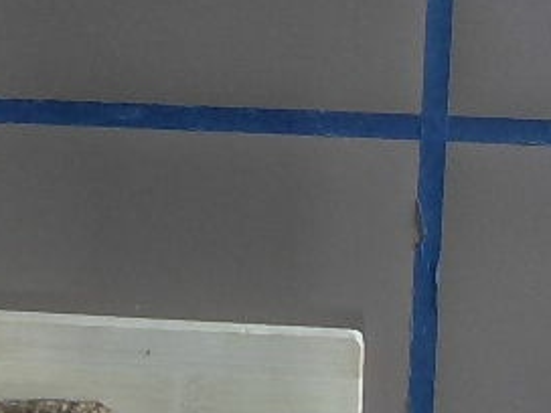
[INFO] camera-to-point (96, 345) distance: 37.1 cm
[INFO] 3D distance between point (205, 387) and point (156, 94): 11.5 cm
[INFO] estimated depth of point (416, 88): 36.0 cm
